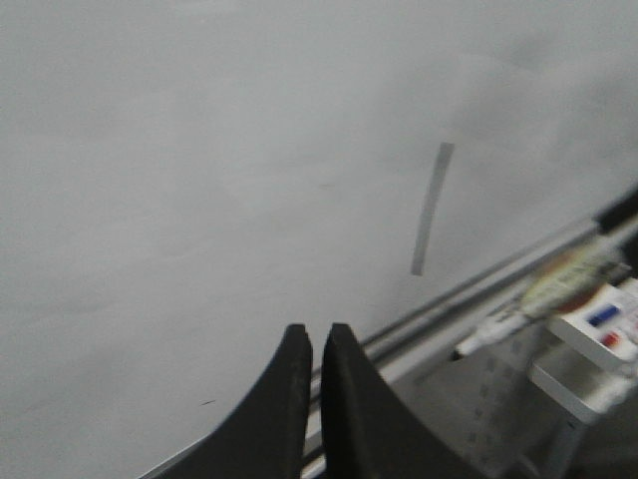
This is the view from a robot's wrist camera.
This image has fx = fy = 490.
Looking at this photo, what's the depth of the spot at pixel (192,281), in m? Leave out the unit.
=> 0.213
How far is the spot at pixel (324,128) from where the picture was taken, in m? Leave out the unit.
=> 0.218
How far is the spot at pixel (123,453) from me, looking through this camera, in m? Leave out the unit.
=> 0.235
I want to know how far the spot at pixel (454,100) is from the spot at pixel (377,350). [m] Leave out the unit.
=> 0.168
